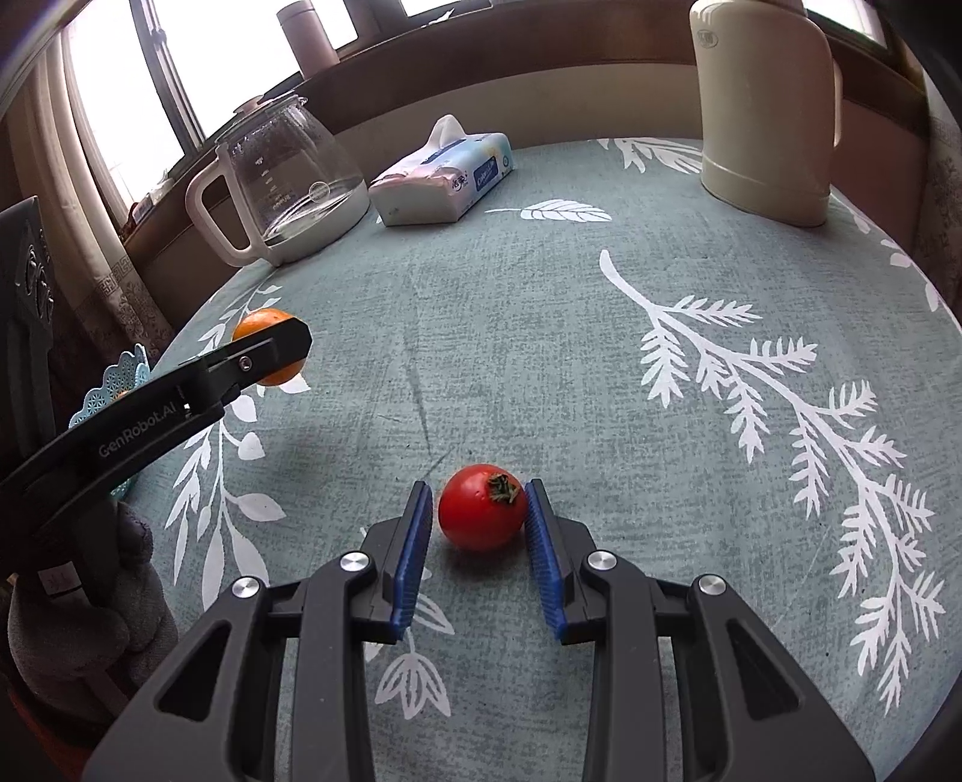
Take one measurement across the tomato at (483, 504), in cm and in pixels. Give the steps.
Real size ~ 2.9 cm
Endpoints: (483, 463), (483, 552)
Size in the image = 552 - 463 = 89 px
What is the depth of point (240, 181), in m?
0.29
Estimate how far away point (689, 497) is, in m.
0.11
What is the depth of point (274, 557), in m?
0.14
